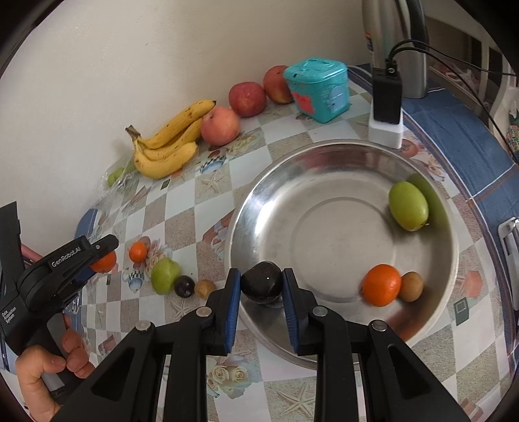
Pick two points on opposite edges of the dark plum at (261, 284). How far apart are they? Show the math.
Physical span ~ 2.5 cm
Edge pixels: (261, 261), (261, 301)
Span in the image = 301 - 261 = 40 px
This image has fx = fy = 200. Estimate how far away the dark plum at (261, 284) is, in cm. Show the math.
Depth = focal length * physical span / span in the image = 200 * 2.5 / 40 = 12.5 cm
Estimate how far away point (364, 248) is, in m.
0.180
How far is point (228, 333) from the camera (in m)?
0.069
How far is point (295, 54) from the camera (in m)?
0.313
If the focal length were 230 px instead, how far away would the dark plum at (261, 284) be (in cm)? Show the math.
Depth = focal length * physical span / span in the image = 230 * 2.5 / 40 = 14.4 cm
